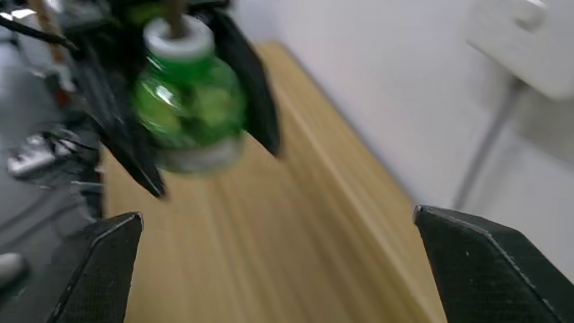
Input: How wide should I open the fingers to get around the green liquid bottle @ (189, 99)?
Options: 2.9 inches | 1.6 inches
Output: 1.6 inches
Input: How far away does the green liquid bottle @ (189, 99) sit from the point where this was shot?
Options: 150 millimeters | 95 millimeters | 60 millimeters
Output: 150 millimeters
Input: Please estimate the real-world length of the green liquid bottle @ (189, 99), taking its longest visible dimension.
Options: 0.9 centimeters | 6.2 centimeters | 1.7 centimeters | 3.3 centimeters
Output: 6.2 centimeters
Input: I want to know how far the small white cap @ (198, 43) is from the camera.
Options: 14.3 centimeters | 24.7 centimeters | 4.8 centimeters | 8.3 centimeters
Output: 14.3 centimeters
